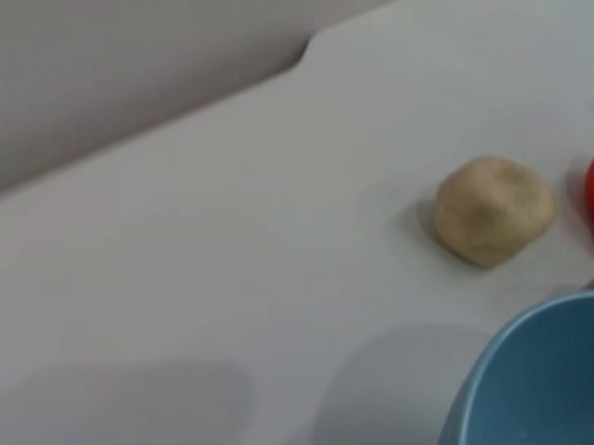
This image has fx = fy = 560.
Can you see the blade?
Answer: no
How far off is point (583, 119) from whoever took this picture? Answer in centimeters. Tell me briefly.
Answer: Point (583, 119) lies at roughly 42.7 centimeters from the camera.
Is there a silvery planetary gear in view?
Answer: no
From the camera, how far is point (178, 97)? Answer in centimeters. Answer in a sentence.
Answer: As far as I can tell, point (178, 97) is 37.7 centimeters from the camera.
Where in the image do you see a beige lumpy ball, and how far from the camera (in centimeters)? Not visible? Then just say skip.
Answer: (494, 209), 29.6 centimeters
